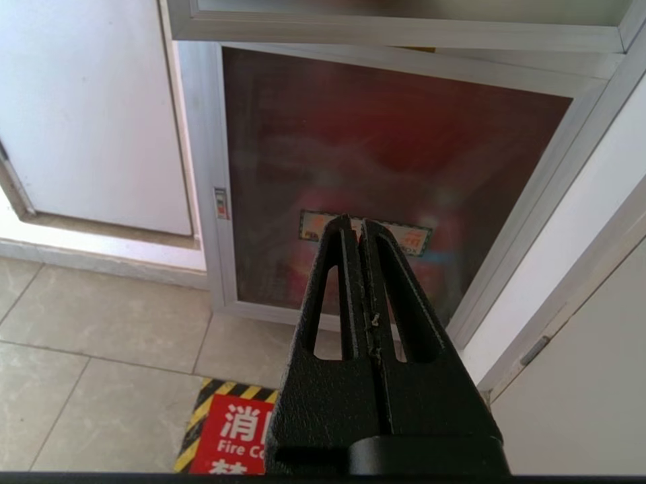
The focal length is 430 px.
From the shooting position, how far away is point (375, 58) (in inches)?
25.64

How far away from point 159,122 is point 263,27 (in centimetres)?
60.7

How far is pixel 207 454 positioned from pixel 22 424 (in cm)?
46.5

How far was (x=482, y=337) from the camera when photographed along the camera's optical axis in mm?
1042

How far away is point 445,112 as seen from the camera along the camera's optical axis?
701 mm

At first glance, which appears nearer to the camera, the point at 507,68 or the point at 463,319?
the point at 507,68

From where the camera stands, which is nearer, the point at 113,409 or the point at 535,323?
the point at 535,323

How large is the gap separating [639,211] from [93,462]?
3.964 ft

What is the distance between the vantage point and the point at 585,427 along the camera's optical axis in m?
0.647

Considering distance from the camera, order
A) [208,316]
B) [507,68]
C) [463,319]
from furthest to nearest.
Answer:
1. [208,316]
2. [463,319]
3. [507,68]

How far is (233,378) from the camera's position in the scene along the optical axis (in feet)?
3.949

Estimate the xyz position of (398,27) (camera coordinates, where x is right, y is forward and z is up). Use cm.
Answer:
(9.2, 53.1, 26.1)

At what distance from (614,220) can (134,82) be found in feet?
3.121

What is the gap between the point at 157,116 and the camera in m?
1.010

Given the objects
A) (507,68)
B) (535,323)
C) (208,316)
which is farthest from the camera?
(208,316)

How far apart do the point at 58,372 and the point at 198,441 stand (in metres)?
0.438

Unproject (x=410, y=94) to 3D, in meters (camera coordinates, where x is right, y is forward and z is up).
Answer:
(0.137, 0.685, 0.232)

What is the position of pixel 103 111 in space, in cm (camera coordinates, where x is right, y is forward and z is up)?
(-51.5, 101.4, 30.7)

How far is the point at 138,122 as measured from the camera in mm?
1025

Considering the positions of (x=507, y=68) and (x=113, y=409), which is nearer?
(x=507, y=68)

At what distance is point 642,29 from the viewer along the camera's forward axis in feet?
1.849

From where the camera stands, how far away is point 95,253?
1.343 meters

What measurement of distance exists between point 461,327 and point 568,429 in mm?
410
